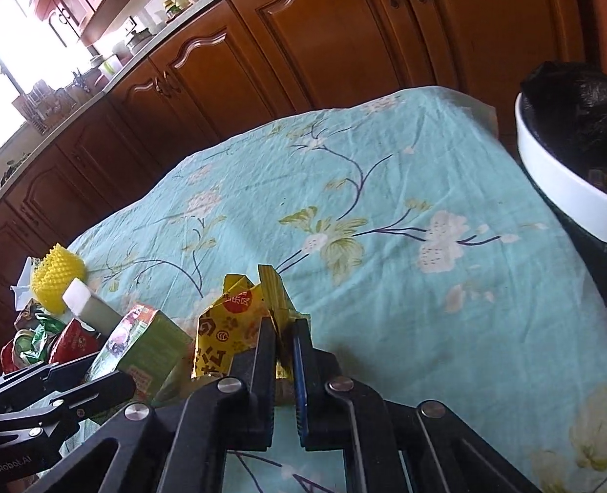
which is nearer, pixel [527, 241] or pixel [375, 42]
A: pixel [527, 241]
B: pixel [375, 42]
A: pixel [527, 241]
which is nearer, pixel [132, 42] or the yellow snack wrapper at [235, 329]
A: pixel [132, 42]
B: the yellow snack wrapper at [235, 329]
B: the yellow snack wrapper at [235, 329]
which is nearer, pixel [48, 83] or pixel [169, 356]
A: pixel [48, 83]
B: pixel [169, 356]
B: pixel [169, 356]
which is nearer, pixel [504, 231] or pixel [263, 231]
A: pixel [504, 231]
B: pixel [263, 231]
A: pixel [504, 231]
